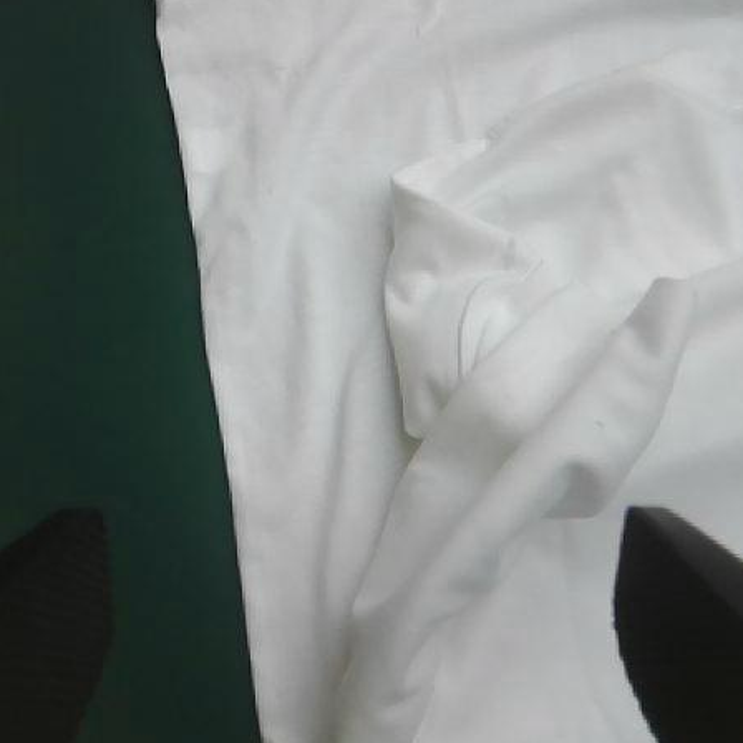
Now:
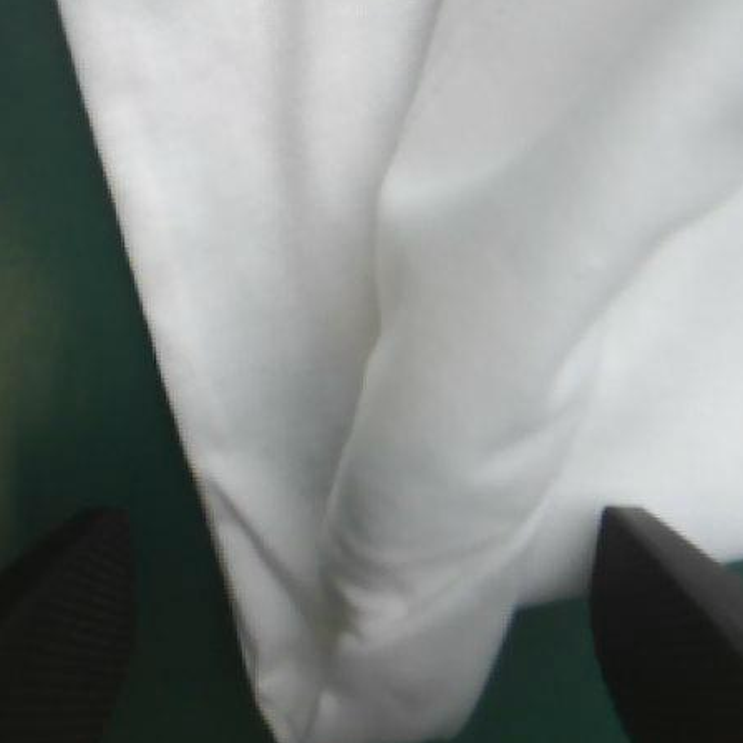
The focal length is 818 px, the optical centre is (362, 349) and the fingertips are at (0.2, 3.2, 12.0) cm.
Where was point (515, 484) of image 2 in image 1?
[399, 726]
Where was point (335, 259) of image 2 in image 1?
[334, 635]
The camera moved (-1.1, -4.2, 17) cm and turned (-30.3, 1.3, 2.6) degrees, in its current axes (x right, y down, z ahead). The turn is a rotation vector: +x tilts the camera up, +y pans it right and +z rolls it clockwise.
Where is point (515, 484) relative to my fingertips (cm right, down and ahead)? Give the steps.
In image 1: (399, 726)
Lens distortion: small
With the camera's turn undone = (399, 726) rotated by (30.3, -1.3, -2.6) degrees = (384, 268)
Parallax in y = 268 - 484 = -216 px
Pixels from centre = 268 - 349 = -81 px
Depth = (focal length * move down - pixels from centre * move ahead) / parallax = (818 * (-4.2) - (-81) * 17) / (-216) = (-3435.6 - (-1377)) / (-216) = -2058.6 / (-216) = 9.5 cm
Right of the camera = (x - centre x) * depth / focal length = (515 - 362) * 9.5 / 818 = 1.8 cm
Down from the camera = (y - centre y) * depth / focal length = (484 - 349) * 9.5 / 818 = 1.6 cm
Offset = (right, down, depth) - fingertips = (1.8, 1.6, 9.5) - (0.2, 3.2, 12.0) = (1.6, -1.6, -2.5) cm
Between the fingers? no
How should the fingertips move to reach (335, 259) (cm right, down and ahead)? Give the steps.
In image 1: (334, 635)
Lens distortion: small
With the camera's turn undone = (334, 635) rotated by (30.3, -1.3, -2.6) degrees = (319, 191)
Parallax in y = 191 - 259 = -68 px
Pixels from centre = 191 - 349 = -158 px
Depth = (focal length * move down - pixels from centre * move ahead) / parallax = (818 * (-4.2) - (-158) * 17) / (-68) = (-3435.6 - (-2686)) / (-68) = -749.6 / (-68) = 11.0 cm
Right of the camera = (x - centre x) * depth / focal length = (335 - 362) * 11.0 / 818 = -0.4 cm
Down from the camera = (y - centre y) * depth / focal length = (259 - 349) * 11.0 / 818 = -1.2 cm
Offset = (right, down, depth) - fingertips = (-0.4, -1.2, 11.0) - (0.2, 3.2, 12.0) = (-0.6, -4.4, -1.0) cm
Between the fingers? no
